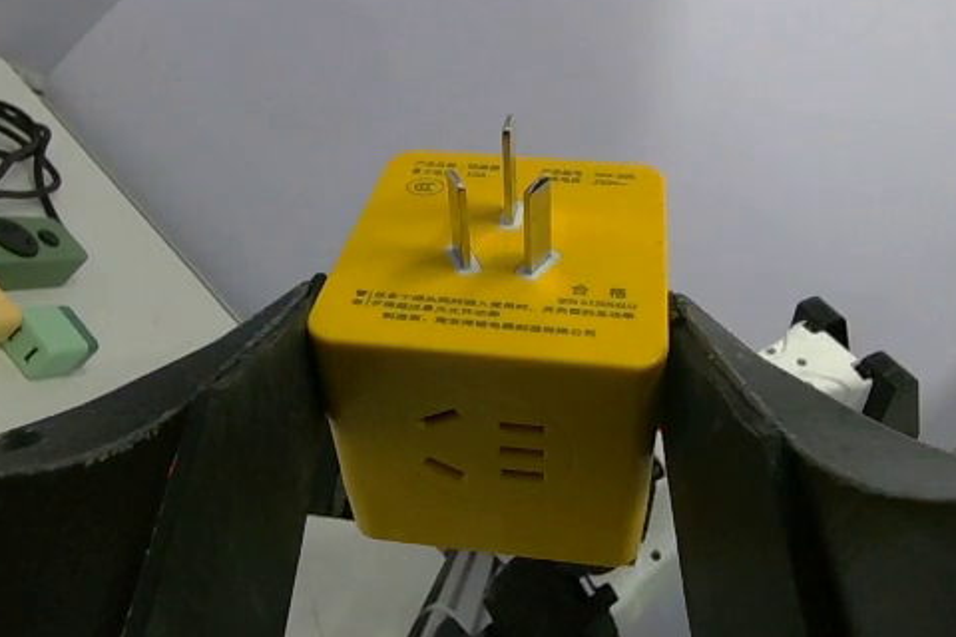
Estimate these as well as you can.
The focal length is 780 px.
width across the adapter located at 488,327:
5.9 cm
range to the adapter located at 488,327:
12.8 cm
